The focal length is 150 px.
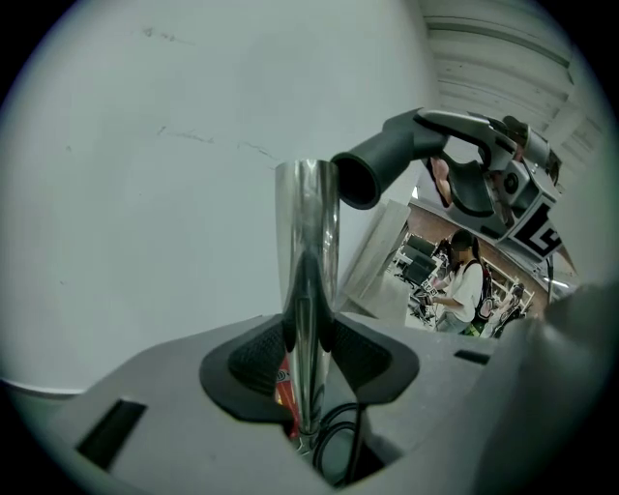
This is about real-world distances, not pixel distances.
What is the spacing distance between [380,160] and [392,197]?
1.03 metres

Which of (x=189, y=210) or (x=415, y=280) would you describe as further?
(x=415, y=280)

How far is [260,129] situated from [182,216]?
8.41 inches

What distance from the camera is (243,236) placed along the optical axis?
0.32 metres

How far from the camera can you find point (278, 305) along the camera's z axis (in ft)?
1.86

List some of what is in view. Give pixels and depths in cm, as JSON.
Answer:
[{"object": "vacuum wand", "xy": [307, 223], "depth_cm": 8.4}]

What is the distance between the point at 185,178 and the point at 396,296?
1.39 m

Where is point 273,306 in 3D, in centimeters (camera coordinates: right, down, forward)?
(-14.3, 24.0, 54.7)

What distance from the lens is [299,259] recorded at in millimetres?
87

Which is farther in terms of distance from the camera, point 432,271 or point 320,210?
point 432,271

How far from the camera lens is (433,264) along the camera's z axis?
2475mm

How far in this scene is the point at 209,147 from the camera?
18.4cm

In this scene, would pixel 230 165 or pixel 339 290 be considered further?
pixel 339 290

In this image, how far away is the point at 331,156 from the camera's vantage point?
374mm

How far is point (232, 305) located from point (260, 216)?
28.5cm

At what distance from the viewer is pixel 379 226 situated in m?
0.77

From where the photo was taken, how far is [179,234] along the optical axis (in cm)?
21.6

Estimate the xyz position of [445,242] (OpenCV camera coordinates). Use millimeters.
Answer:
(5040, -173, 4249)
